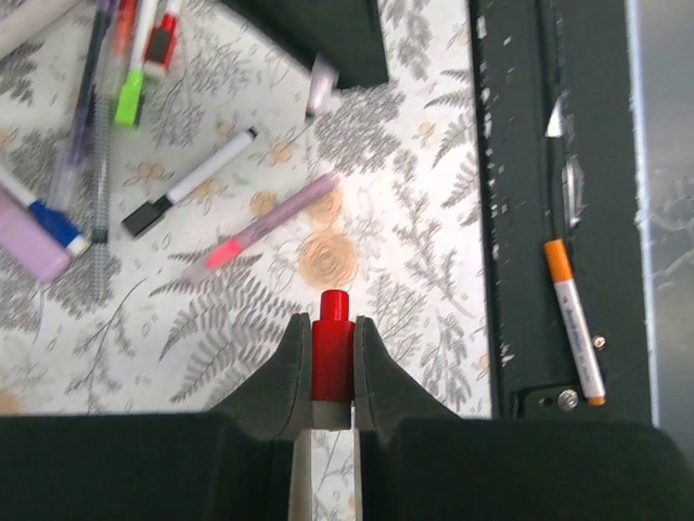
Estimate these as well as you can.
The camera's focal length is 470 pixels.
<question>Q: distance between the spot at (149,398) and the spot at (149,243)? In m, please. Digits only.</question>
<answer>0.103</answer>
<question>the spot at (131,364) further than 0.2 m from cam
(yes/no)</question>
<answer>Yes</answer>
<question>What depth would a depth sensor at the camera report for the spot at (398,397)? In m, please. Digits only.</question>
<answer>0.082</answer>
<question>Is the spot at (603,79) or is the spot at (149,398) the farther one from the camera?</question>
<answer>spot at (603,79)</answer>
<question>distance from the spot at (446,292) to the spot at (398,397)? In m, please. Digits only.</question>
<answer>0.262</answer>
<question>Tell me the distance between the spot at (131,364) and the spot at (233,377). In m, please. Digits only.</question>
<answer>0.067</answer>
